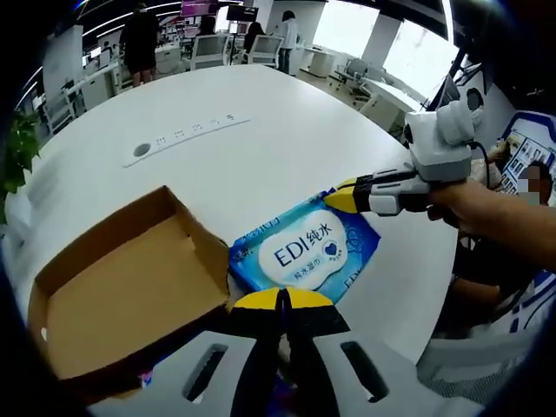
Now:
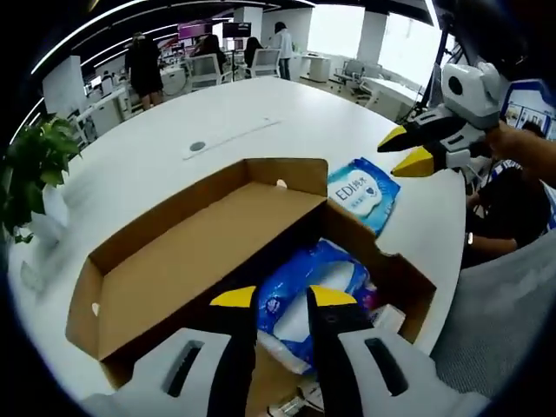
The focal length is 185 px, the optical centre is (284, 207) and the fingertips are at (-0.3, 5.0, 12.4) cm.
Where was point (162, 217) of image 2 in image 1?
[89, 248]
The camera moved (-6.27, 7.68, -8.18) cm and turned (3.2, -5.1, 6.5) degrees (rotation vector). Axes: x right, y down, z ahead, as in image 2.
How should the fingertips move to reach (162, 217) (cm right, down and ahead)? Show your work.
Same point in image 1: (89, 248)
Lens distortion: too large to triangulate
Estimated depth: about 21.2 cm
Right of the camera: about -16.6 cm
Down from the camera: about 1.4 cm
Offset = (right, down, depth) - fingertips = (-16.6, 1.4, 21.2) - (-0.3, 5.0, 12.4) = (-16.3, -3.6, 8.8) cm
Would closing now pinch that exact spot? no
